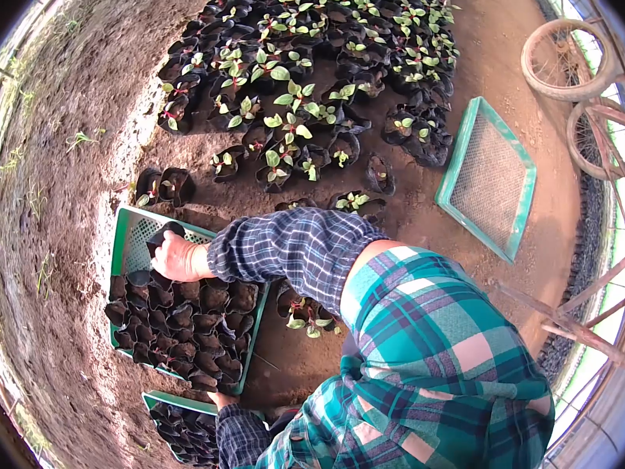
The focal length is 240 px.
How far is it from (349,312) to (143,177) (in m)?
0.532

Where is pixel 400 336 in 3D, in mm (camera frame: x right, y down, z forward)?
(59, 68, 144)

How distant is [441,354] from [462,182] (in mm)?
686

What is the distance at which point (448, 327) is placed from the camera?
12.5 centimetres

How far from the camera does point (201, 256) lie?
39.6 centimetres

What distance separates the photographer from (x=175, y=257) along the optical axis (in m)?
0.396

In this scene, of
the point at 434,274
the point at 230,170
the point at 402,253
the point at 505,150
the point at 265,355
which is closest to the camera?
the point at 434,274

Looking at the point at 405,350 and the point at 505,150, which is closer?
the point at 405,350

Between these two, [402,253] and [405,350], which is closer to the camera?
[405,350]

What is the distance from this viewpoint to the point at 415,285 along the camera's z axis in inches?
6.57

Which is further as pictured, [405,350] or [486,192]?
[486,192]

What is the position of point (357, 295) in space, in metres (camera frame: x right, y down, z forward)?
(0.039, 0.052, 0.199)

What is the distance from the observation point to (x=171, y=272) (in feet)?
1.306

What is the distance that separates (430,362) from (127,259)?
694mm

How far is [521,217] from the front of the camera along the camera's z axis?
68.9 centimetres

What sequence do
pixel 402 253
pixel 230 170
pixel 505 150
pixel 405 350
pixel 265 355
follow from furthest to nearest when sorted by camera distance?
pixel 505 150
pixel 265 355
pixel 230 170
pixel 402 253
pixel 405 350

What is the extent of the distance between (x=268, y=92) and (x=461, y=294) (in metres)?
0.556

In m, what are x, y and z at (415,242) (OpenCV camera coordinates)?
(0.298, 0.022, 0.654)

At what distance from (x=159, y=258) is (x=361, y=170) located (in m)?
0.513

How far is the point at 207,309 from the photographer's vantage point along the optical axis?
48.6 centimetres

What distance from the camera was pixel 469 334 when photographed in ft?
0.379

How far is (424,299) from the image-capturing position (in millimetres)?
150

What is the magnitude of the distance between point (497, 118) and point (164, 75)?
1.038 m
